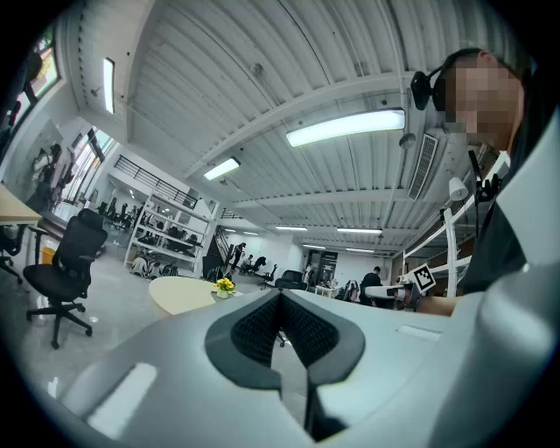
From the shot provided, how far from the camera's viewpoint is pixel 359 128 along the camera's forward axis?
0.985m

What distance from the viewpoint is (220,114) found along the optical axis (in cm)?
147.8

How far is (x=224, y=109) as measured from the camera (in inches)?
55.58

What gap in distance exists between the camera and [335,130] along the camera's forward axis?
110.4 cm

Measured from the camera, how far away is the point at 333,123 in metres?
1.041

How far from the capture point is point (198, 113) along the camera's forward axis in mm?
1464

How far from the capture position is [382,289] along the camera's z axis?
267 millimetres

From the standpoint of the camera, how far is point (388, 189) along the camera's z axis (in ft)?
6.694
